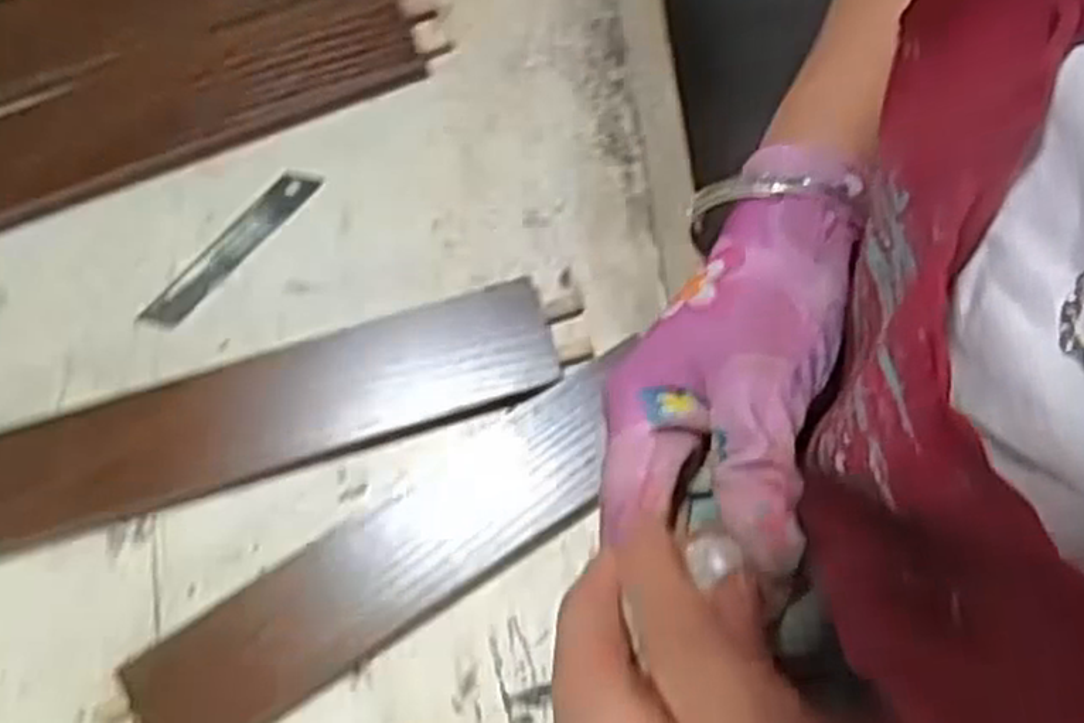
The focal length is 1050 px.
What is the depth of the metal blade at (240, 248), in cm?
48.4
